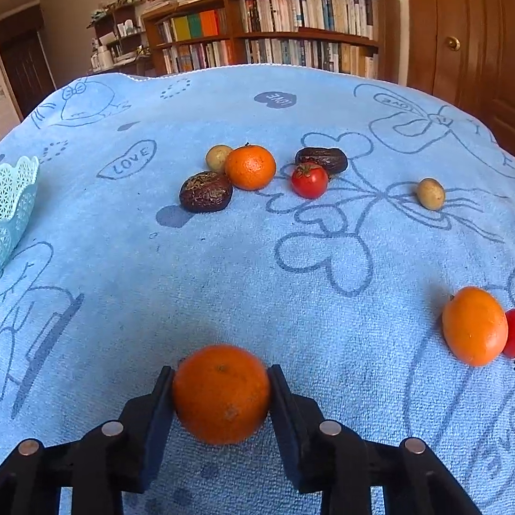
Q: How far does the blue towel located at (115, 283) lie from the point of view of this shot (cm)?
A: 17.6 cm
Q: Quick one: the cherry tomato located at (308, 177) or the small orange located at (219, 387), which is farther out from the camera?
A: The cherry tomato
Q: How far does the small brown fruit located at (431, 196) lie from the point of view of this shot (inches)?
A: 6.7 in
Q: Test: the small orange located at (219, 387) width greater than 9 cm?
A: No
